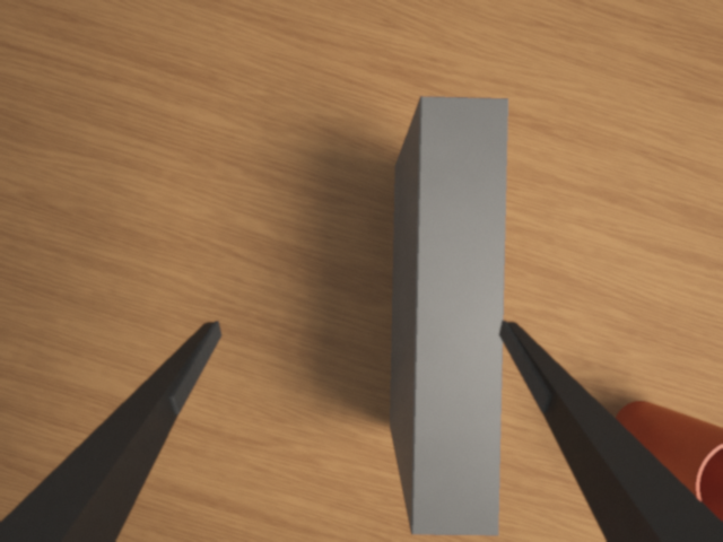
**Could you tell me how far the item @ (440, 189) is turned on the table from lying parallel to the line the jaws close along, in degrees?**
about 89°

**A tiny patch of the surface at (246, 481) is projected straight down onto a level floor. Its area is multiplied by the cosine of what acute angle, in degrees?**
about 0°

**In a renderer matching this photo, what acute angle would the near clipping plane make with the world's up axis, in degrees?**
about 89°

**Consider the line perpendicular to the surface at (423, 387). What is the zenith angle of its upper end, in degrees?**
about 0°

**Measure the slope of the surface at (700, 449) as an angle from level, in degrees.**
about 87°

